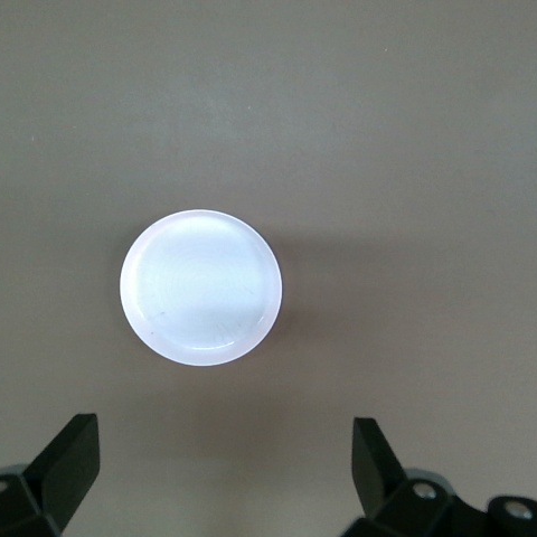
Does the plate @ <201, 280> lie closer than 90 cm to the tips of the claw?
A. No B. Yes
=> B
